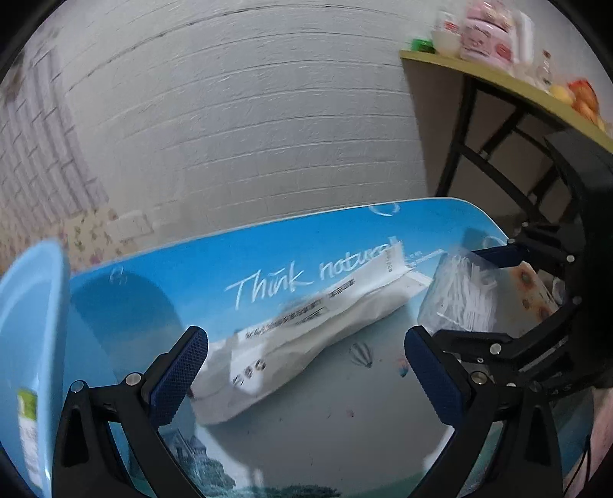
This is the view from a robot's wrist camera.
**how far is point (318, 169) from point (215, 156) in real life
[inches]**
11.6

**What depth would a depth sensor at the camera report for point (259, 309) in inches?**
6.6

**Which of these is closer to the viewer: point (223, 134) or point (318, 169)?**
point (223, 134)

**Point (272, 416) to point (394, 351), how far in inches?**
3.5

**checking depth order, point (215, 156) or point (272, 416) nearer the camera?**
point (272, 416)

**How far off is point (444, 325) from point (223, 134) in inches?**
23.8

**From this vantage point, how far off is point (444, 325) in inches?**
5.3

